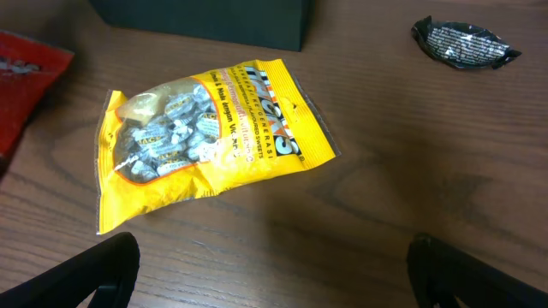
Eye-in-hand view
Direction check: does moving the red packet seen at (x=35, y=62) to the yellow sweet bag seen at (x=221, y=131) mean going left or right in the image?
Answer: right
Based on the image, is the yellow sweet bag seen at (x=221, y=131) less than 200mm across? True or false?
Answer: true
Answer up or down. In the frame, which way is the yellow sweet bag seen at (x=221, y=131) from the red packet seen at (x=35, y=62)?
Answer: down
